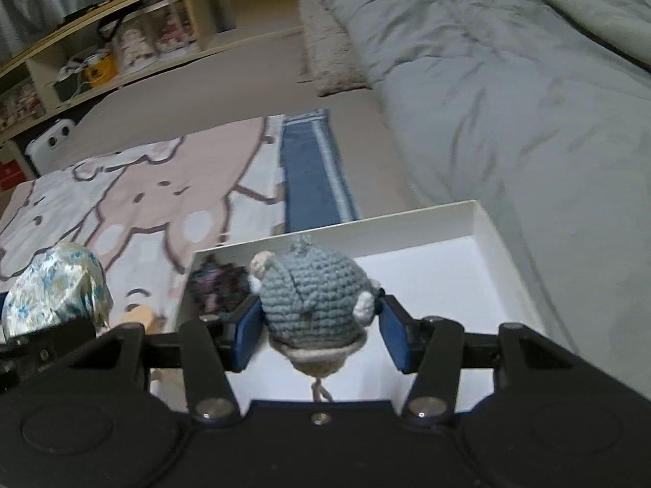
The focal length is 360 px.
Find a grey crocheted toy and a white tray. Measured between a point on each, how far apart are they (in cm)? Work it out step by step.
Grey crocheted toy: pixel (317, 296), depth: about 12.0 cm
White tray: pixel (442, 259), depth: about 37.2 cm
Difference in the image plane: about 13.0 cm
Depth difference = 37.2 - 12.0 = 25.2 cm
Total distance = sqrt(difference in the image plane^2 + depth difference^2) = sqrt(13.0^2 + 25.2^2) = 28.4 cm
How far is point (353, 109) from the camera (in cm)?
69.6
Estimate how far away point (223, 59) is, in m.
1.016
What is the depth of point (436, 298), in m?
0.338
